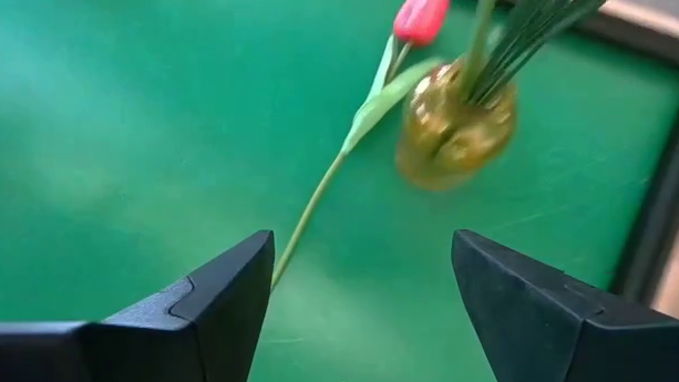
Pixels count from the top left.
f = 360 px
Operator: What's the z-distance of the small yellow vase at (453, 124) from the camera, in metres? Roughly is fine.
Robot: Approximately 0.19 m
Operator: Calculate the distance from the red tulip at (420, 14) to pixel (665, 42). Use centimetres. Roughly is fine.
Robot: Approximately 19 cm
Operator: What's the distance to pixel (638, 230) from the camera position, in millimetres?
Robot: Approximately 262 mm
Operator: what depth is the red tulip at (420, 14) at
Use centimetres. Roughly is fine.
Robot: Approximately 27 cm
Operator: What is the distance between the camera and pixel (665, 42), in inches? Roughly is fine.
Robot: Approximately 11 in
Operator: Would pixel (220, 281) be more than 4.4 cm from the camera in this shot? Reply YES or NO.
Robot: YES
